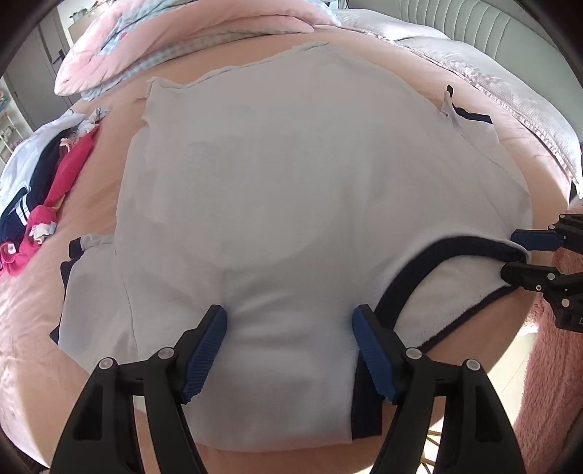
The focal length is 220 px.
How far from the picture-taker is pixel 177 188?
0.141 metres

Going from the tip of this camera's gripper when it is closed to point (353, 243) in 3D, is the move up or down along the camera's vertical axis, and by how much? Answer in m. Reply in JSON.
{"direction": "up", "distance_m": 0.038}

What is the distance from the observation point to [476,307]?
0.100 metres

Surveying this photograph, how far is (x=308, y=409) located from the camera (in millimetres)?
86

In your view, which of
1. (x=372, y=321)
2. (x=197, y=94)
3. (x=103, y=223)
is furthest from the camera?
(x=197, y=94)

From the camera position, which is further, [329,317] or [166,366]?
[329,317]

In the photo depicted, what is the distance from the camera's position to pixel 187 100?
9.08 inches

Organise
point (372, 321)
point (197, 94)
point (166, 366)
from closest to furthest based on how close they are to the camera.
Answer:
1. point (166, 366)
2. point (372, 321)
3. point (197, 94)

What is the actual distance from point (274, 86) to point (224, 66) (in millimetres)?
200

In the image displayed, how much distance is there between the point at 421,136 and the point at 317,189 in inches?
4.74

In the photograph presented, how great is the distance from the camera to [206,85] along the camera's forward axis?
9.76 inches

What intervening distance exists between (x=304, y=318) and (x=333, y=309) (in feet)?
0.048

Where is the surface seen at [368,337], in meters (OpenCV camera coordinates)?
(0.034, 0.037, 0.085)

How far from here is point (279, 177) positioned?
0.455 feet

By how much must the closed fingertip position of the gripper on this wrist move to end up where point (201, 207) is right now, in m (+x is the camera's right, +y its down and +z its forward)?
(-0.054, -0.061, 0.001)

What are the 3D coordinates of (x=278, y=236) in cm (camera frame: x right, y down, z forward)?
(-0.5, -0.7, 11.9)

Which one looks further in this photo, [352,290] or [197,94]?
[197,94]

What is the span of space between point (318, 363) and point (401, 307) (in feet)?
0.170

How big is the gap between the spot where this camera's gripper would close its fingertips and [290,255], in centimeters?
3.6

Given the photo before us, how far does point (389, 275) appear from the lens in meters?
0.111

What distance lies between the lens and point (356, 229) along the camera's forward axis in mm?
119

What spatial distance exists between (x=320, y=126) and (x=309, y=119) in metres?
0.018

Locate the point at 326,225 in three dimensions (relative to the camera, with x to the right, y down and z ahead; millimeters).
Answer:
(21, -13, 120)

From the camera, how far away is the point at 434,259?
0.113 meters

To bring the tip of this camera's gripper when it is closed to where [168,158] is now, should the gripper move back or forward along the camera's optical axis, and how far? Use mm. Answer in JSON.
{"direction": "forward", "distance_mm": 31}

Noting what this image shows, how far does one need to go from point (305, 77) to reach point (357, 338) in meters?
0.296

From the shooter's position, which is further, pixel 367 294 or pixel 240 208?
pixel 240 208
